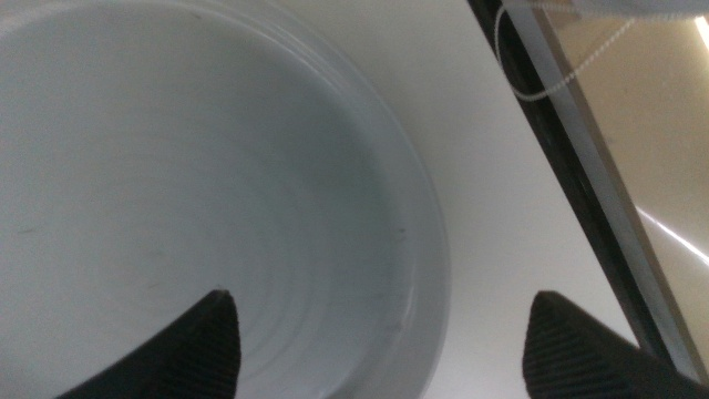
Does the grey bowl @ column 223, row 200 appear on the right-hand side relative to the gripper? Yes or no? no
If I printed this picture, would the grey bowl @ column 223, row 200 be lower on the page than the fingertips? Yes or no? no
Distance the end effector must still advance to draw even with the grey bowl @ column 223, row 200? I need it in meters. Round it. 0.05
